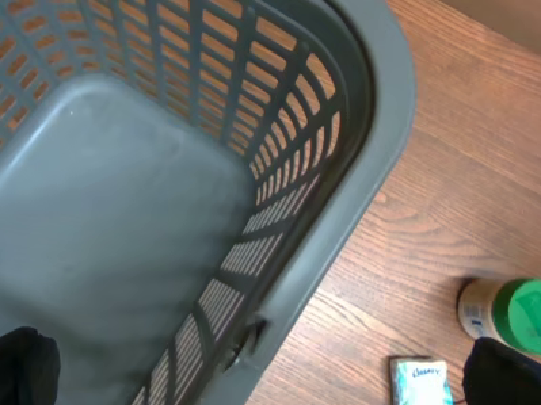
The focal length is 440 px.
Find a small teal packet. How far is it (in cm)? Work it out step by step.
Position in the image: (419, 375)
Edges: (393, 402), (451, 397)
Span in the image = sqrt((451 - 393)^2 + (402 - 397)^2) = 58 px
True span ≈ 5.4 cm
Depth = focal length * true span / span in the image = 440 * 5.4 / 58 = 41.0 cm
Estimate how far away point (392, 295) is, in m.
0.461
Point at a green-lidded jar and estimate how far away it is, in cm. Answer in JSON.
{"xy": [518, 312], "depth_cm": 38.3}
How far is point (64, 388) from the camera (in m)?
0.389
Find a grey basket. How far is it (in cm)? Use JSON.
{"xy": [117, 118], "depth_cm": 43.6}
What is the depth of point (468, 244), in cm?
47.9
